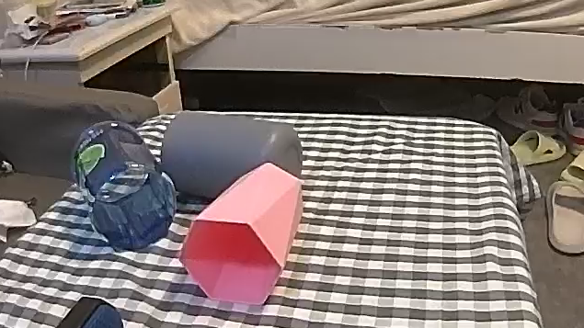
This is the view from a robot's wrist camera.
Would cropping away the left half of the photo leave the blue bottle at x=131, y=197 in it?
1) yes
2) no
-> 2) no
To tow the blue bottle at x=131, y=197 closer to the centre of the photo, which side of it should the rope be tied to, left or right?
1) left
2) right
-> 2) right
